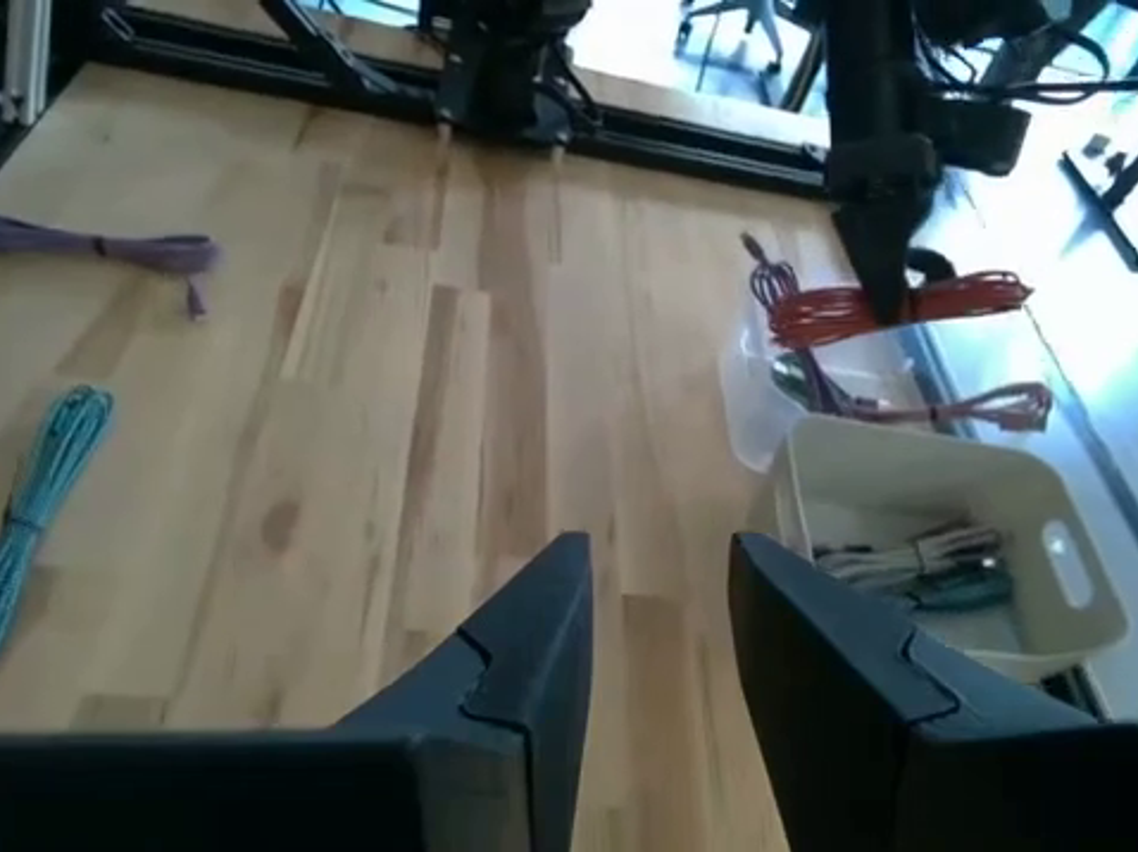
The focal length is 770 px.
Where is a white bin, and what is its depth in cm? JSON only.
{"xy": [865, 484], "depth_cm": 52.0}
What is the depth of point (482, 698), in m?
0.061
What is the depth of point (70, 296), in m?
0.499
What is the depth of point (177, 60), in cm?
67.4
